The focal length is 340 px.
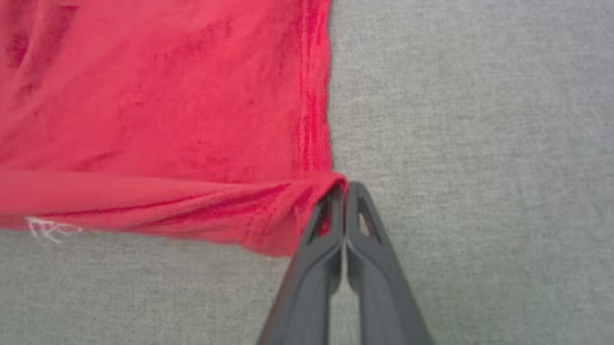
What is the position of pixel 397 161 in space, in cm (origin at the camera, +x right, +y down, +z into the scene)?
(4.3, -0.5, 15.7)

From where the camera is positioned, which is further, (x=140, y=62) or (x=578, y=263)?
(x=140, y=62)

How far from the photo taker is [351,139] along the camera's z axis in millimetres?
166

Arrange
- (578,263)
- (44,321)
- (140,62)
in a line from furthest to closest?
(140,62)
(44,321)
(578,263)

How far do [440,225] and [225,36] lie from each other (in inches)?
6.25

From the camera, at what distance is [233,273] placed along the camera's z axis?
0.518 feet

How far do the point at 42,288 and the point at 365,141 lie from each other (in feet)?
0.589

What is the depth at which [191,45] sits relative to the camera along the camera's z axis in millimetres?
204

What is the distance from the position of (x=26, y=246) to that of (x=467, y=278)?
22.3 cm

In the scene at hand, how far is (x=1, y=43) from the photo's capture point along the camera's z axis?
23.9 cm

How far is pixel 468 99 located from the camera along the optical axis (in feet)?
0.526

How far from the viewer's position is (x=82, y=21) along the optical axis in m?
0.246

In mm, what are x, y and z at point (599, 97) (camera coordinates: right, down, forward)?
(141, -36, 147)

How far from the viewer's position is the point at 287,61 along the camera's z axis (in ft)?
0.628

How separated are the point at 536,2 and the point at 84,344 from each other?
29.4 cm

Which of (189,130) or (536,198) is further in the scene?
(189,130)

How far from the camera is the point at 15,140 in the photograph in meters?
0.208

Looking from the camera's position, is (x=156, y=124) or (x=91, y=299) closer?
(x=91, y=299)

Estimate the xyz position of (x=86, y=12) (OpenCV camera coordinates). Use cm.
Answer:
(-15.7, -11.4, 25.0)

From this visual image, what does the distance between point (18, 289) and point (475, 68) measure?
0.262 meters

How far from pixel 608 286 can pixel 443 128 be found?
0.312 ft

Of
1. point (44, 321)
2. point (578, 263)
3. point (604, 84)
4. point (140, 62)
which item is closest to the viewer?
point (578, 263)

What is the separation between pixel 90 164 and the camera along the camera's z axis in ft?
0.631
